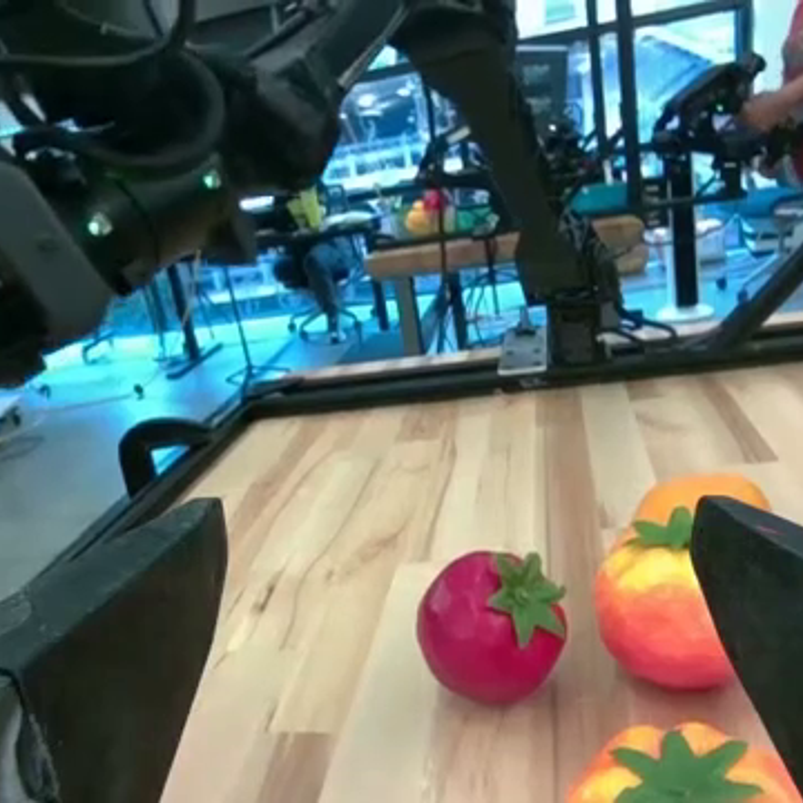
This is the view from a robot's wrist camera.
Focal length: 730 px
### Jaw opening for the red fruit at column 491, row 627?
[1] 66 millimeters
[2] 232 millimeters
[3] 124 millimeters
[1] 66 millimeters

### I want to know how far the green leafy cap at column 527, row 594 is from the red fruit at column 491, row 627. Roughly is fine.
24 millimeters

### depth from camera for the red fruit at column 491, row 627
[1] 312 millimeters
[2] 206 millimeters
[1] 312 millimeters

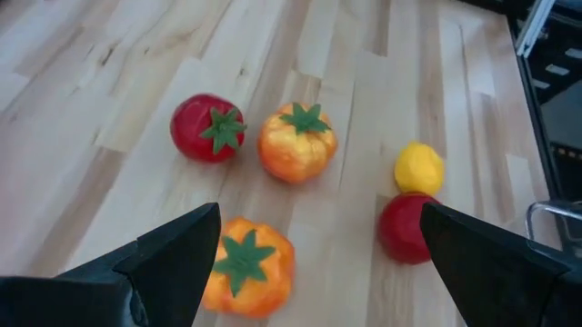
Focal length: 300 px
### Jaw opening for the red tomato at column 206, row 126?
[1] 66 millimeters
[2] 131 millimeters
[1] 66 millimeters

### I want to know how far the fruit at column 297, row 141 is from the red tomato at column 206, row 126.
[1] 81 millimeters
[2] 30 millimeters
[3] 49 millimeters
[4] 132 millimeters
[1] 81 millimeters

### depth from camera for the fruit at column 297, row 141
[1] 266 millimeters
[2] 471 millimeters
[3] 150 millimeters
[4] 834 millimeters
[1] 266 millimeters

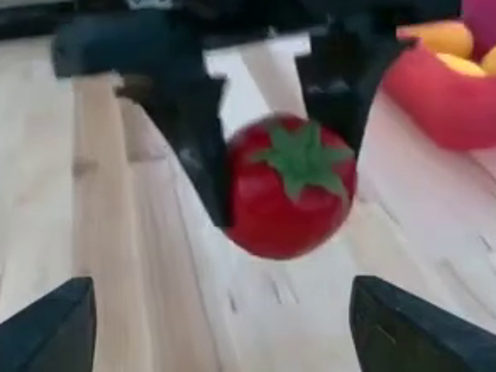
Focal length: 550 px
### I want to know how far the red fruit at column 292, row 158 is from the red bin at column 476, row 112.
[1] 447 millimeters
[2] 821 millimeters
[3] 243 millimeters
[4] 132 millimeters
[3] 243 millimeters

### depth from camera for the red fruit at column 292, row 158
[1] 90 millimeters
[2] 146 millimeters
[3] 384 millimeters
[4] 237 millimeters
[4] 237 millimeters

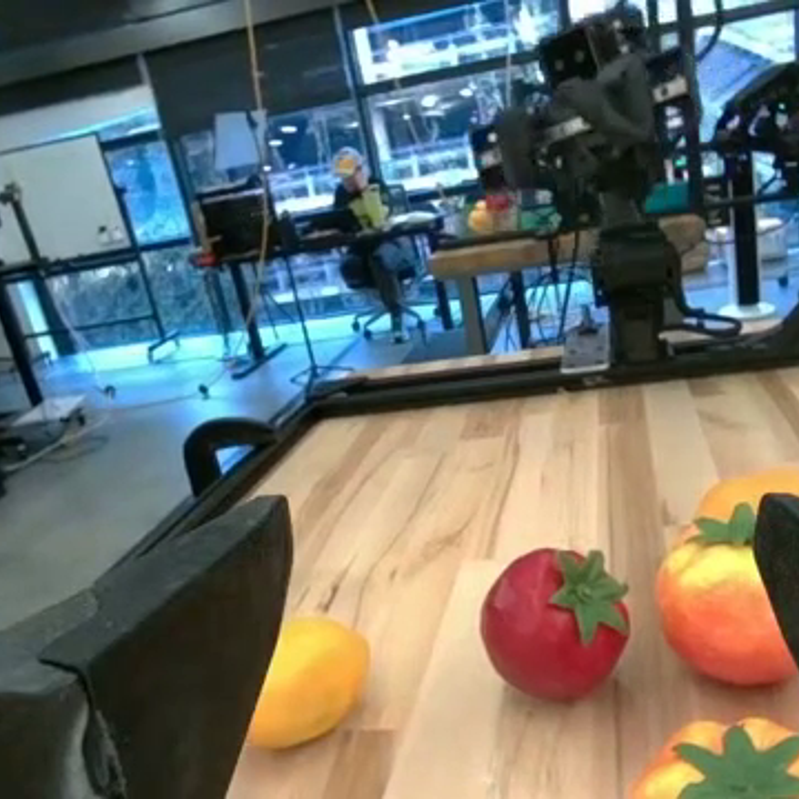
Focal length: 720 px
### I want to know how far the green leafy cap at column 591, row 591 is from the red fruit at column 551, row 611.
[1] 36 millimeters
[2] 23 millimeters
[2] 23 millimeters

### depth from camera for the red fruit at column 551, row 611
[1] 313 millimeters
[2] 554 millimeters
[1] 313 millimeters

